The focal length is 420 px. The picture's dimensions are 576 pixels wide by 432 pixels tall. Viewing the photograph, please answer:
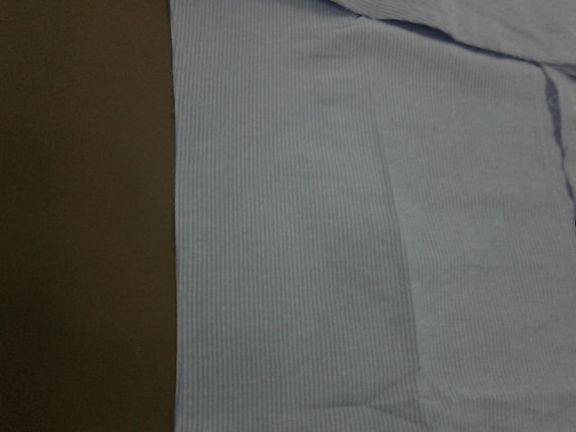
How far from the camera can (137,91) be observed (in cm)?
25.4

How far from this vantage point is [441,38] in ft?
0.990

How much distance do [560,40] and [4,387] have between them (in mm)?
426

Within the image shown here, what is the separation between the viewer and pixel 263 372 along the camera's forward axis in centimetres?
22.1

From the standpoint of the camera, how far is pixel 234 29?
0.907ft

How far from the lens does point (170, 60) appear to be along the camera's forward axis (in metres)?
0.264

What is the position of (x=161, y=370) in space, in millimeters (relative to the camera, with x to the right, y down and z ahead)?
(-65, 78, 214)

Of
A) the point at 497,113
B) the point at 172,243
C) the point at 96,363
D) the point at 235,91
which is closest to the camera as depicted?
the point at 96,363

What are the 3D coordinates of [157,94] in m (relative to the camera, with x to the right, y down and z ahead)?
(-0.080, -0.076, 0.256)

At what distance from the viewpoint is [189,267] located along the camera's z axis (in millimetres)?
229

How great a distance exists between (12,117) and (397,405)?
0.878 feet

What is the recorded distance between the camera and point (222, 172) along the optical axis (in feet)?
0.811

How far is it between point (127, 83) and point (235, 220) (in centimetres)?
10.8

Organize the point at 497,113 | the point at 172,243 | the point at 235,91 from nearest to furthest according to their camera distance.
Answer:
the point at 172,243
the point at 235,91
the point at 497,113

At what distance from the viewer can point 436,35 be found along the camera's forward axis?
30.2 cm

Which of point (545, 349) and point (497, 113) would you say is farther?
point (497, 113)

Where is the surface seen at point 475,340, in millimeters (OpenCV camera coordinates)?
(110, 72, 245)

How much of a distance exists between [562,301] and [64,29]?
1.159 ft

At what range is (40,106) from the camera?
0.241 meters

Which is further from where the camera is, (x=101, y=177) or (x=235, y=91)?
(x=235, y=91)

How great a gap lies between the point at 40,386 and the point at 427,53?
31.0 centimetres

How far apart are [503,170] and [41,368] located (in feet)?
0.970

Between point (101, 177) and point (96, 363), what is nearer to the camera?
point (96, 363)
